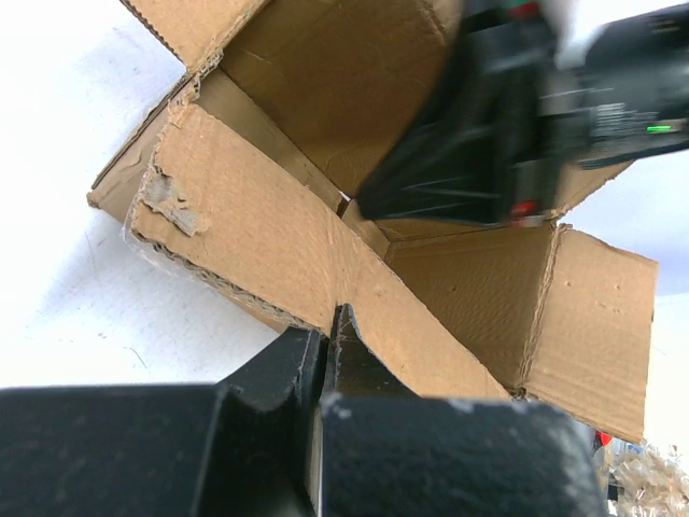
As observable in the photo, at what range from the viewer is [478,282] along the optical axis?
1.090 feet

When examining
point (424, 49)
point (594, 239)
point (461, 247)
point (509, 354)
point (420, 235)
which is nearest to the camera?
point (424, 49)

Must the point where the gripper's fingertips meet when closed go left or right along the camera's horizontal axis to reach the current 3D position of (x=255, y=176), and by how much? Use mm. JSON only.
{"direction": "left", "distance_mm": 22}

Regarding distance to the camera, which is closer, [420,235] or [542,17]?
[542,17]

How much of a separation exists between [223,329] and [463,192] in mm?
203

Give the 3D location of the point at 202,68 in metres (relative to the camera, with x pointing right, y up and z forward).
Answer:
(-0.045, 0.064, 0.138)

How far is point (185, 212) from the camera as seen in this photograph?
4.21 inches

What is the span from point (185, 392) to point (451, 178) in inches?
8.01

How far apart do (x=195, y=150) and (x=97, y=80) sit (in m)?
0.232

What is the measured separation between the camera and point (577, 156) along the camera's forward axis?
17.9cm

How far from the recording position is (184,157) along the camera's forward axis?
113mm

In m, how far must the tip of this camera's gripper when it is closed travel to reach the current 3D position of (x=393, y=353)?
0.031

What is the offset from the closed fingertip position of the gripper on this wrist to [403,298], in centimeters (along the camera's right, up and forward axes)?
(3.1, 0.2, 3.1)

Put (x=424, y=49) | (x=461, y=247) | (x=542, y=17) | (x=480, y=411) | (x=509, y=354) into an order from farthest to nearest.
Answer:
(x=461, y=247) > (x=509, y=354) > (x=424, y=49) > (x=542, y=17) > (x=480, y=411)

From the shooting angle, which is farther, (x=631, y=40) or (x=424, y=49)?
(x=424, y=49)

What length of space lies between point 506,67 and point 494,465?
0.519ft

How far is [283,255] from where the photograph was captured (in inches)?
5.10

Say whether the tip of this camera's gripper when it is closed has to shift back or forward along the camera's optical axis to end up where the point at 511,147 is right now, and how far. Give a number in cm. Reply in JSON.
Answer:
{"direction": "forward", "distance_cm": 3.2}

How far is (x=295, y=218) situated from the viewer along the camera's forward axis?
0.465ft

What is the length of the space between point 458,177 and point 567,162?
5.1 cm

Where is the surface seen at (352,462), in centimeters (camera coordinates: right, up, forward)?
(0.1, -1.4, 3.1)

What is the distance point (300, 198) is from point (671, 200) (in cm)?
73.6

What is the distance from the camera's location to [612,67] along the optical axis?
0.160 m

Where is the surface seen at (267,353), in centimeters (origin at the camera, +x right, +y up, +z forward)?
(-1.7, -2.0, 9.7)

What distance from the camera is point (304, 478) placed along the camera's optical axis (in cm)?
7.1

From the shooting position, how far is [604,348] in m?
0.271

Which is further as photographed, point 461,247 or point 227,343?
point 461,247
